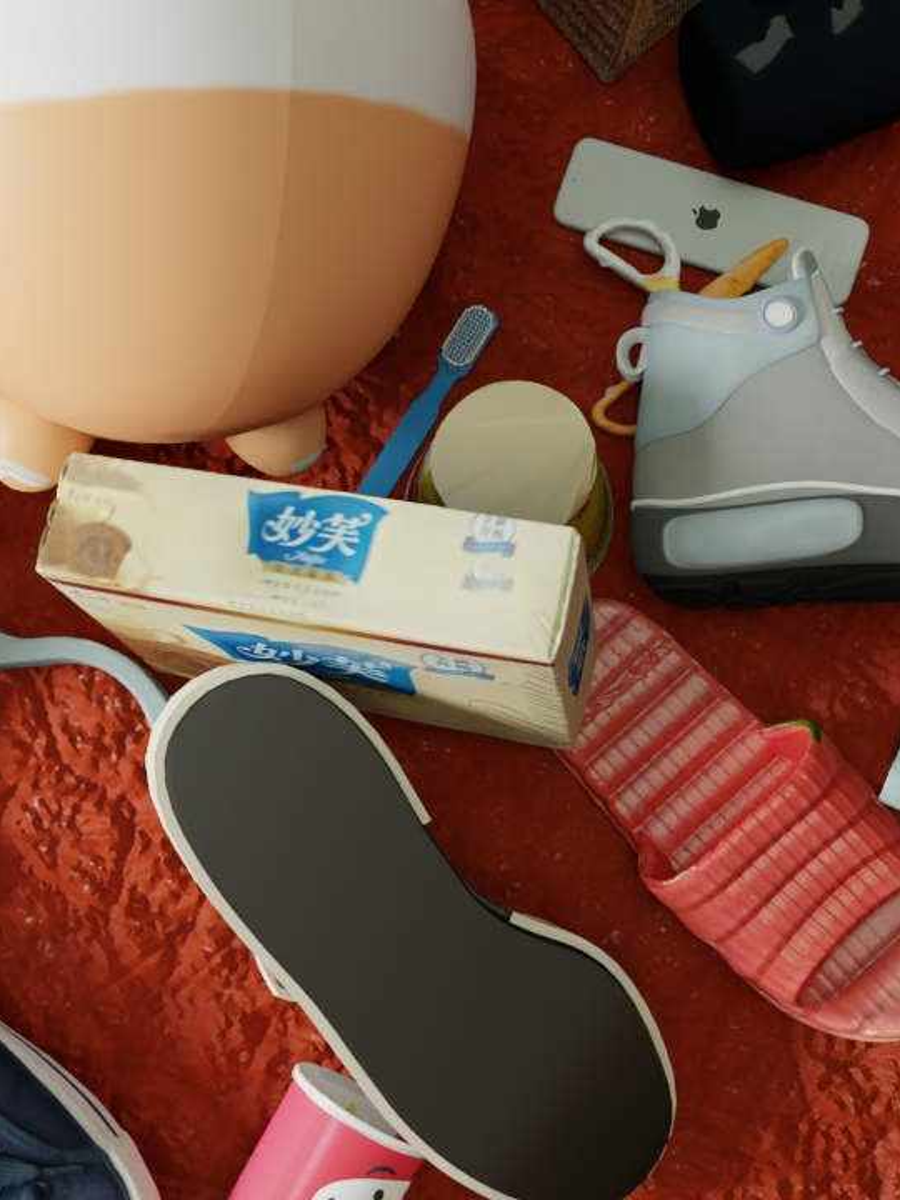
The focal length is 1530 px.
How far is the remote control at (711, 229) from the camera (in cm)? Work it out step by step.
Opposite edges: (562, 178), (860, 267)
Actual size across the view: about 15.0 cm
Size in pixels = sqrt((860 - 562)^2 + (267 - 178)^2) = 311 px
Distance from the camera = focal length * actual size / size in pixels = 1530 * 15.0 / 311 = 73.8 cm
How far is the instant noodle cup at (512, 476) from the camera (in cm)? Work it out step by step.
Opposite edges: (427, 446), (614, 523)
Actual size across the view: about 8.9 cm
Size in pixels = sqrt((614 - 427)^2 + (523 - 446)^2) = 202 px
Distance from the camera = focal length * actual size / size in pixels = 1530 * 8.9 / 202 = 67.4 cm
